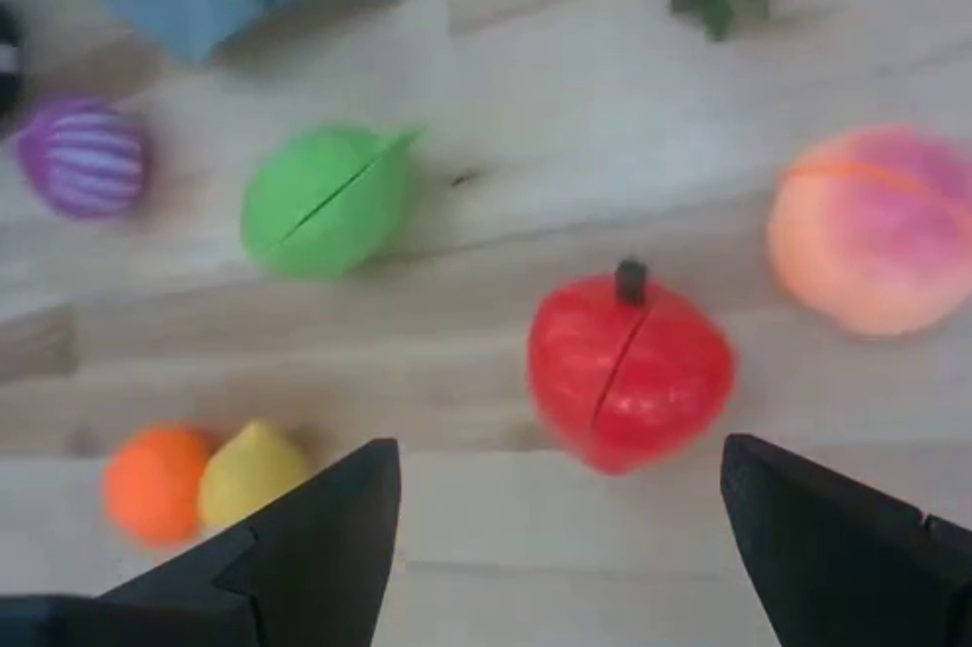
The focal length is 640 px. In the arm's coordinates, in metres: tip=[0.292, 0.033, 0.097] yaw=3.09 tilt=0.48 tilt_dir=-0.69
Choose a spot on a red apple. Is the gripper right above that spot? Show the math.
Red apple: pixel (628, 372)
Where the gripper would land: (639, 401)
Offset right in the picture ≈ -0.002 m
Offset up in the picture ≈ 0.008 m
Picture right, in the arm's axes = (cos(yaw), sin(yaw)) = (cos(3.09), sin(3.09)) = (-0.999, 0.052)
Picture up, in the arm's axes = (-sin(yaw), cos(yaw)) = (-0.052, -0.999)
Move = offset right × picture right + offset up × picture up = -0.002 × (-0.999, 0.052) + 0.008 × (-0.052, -0.999) = (0.002, -0.008) m
New position = tip + move = (0.292, 0.033) + (0.002, -0.008) = (0.294, 0.025) m
Length of the move = √(0.002² + (-0.008)²) = 0.008 m
Lined up (within 0.02 m)? 0.008 < 0.02, so yes
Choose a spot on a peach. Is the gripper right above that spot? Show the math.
Peach: pixel (884, 227)
Where the gripper would land: (639, 401)
Offset right in the picture ≈ 0.057 m
Offset up in the picture ≈ 0.045 m
Picture right, in the arm's axes = (cos(yaw), sin(yaw)) = (cos(3.09), sin(3.09)) = (-0.999, 0.052)
Picture up, in the arm's axes = (-sin(yaw), cos(yaw)) = (-0.052, -0.999)
Move = offset right × picture right + offset up × picture up = 0.057 × (-0.999, 0.052) + 0.045 × (-0.052, -0.999) = (-0.059, -0.042) m
New position = tip + move = (0.292, 0.033) + (-0.059, -0.042) = (0.233, -0.009) m
Length of the move = √((-0.059)² + (-0.042)²) = 0.072 m
Lined up (within 0.02 m)? 0.072 ≥ 0.02, so no
